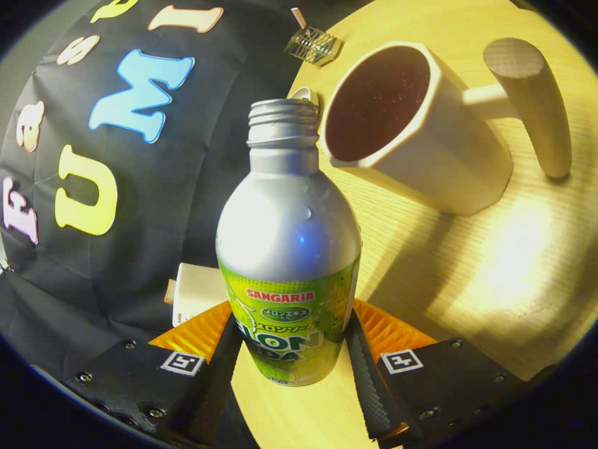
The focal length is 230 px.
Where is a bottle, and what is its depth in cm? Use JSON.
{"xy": [287, 243], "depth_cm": 7.8}
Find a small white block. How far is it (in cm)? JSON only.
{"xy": [195, 293], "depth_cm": 43.6}
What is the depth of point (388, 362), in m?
0.064
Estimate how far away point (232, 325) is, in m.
0.108
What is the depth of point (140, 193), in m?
0.611
